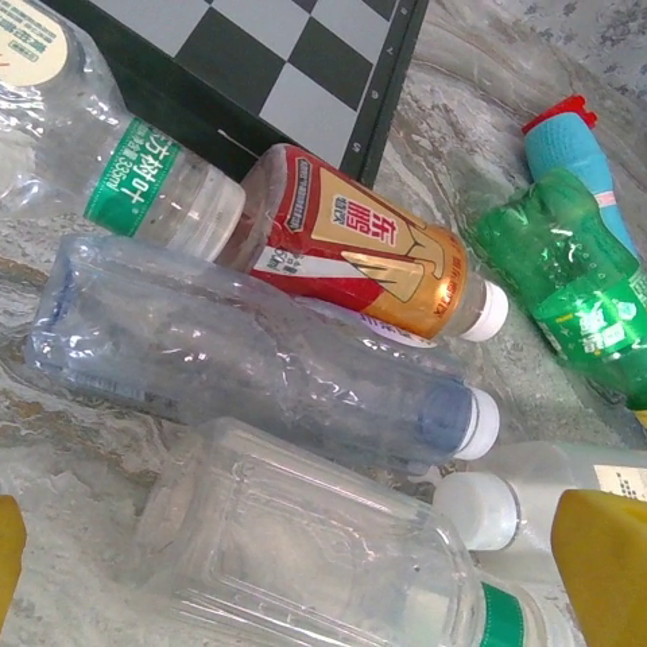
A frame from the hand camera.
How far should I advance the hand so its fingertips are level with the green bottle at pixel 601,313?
18.8 cm along the approach axis.
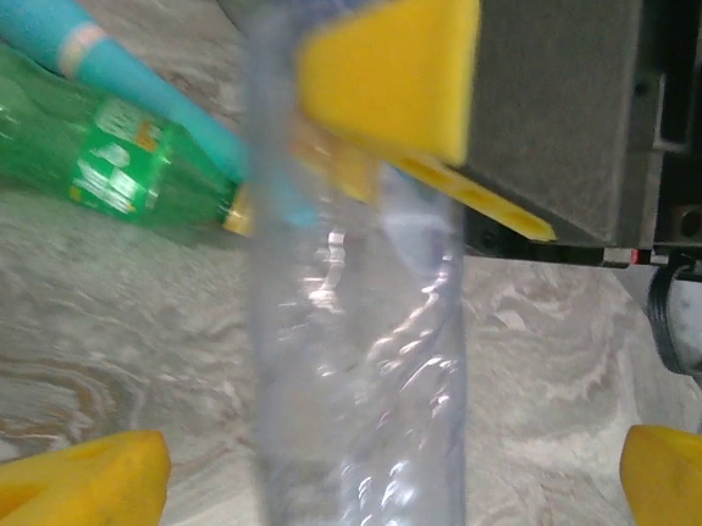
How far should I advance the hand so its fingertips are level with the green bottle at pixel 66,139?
15.6 cm along the approach axis.
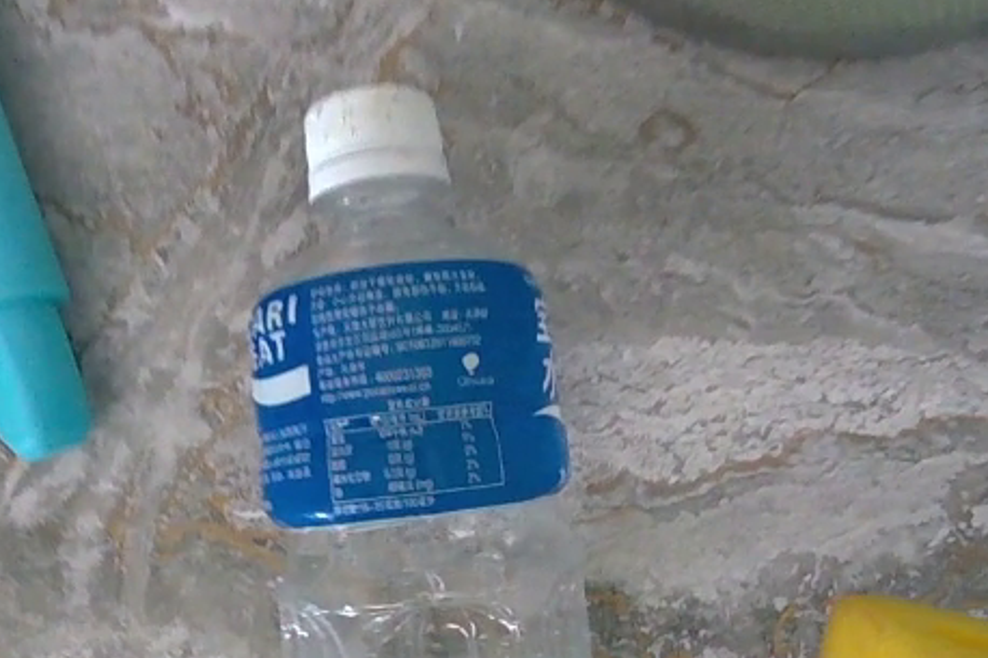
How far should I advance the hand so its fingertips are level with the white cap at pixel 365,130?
11.6 cm along the approach axis.
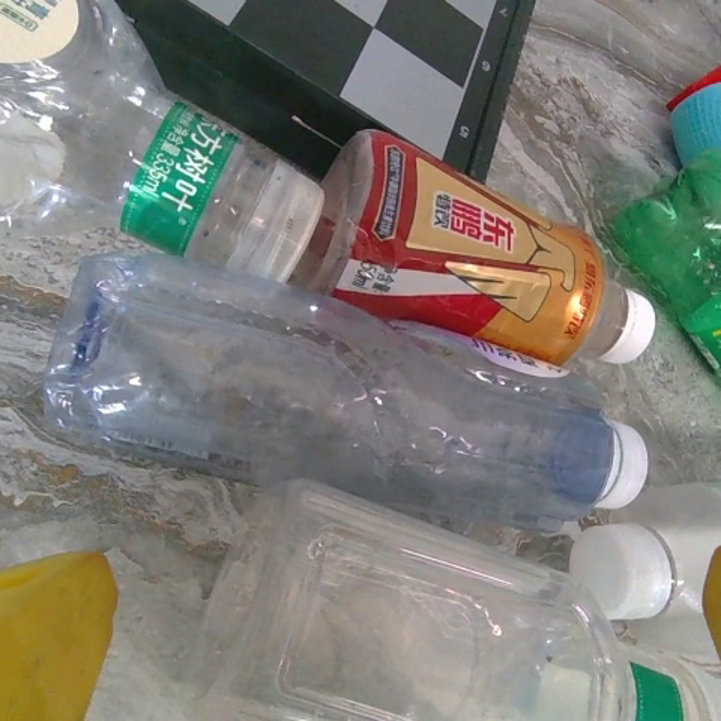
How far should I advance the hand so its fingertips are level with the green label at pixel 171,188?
8.9 cm along the approach axis.
